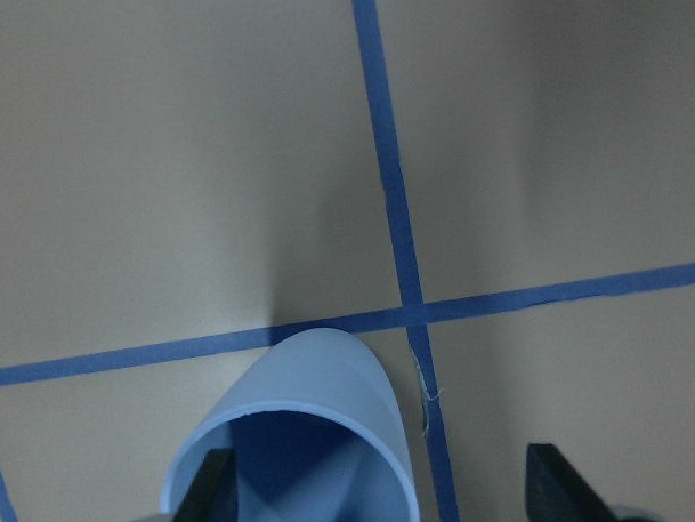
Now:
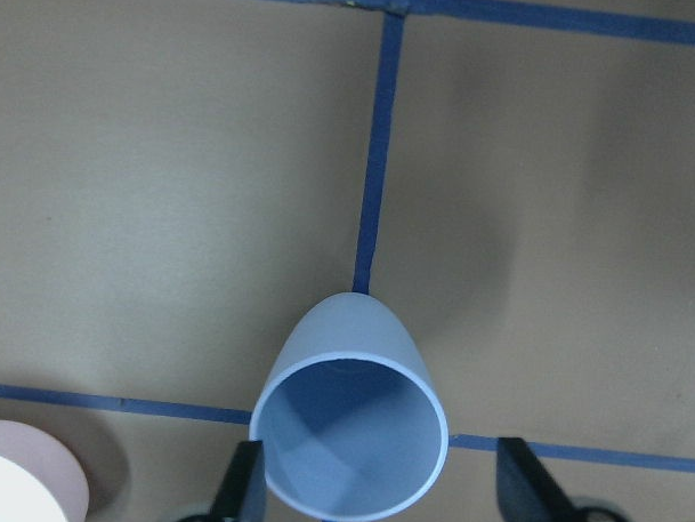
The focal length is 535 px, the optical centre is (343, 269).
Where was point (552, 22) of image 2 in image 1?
out of view
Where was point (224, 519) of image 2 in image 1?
on the gripper
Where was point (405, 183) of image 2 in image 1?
out of view
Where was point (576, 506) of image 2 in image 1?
on the gripper
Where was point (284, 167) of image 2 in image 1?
out of view
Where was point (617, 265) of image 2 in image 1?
out of view
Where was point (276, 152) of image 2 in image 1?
out of view
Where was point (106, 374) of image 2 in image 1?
out of view
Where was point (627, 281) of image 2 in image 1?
out of view
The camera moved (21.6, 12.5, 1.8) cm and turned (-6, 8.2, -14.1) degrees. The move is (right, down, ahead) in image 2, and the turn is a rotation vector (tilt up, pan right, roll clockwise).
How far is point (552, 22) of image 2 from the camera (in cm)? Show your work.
Same point in image 1: out of view, so can't triangulate
Estimated depth: about 24.1 cm
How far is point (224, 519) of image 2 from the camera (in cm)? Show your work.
Same point in image 1: it moves with the camera, so can't triangulate
Estimated depth: about 11.3 cm
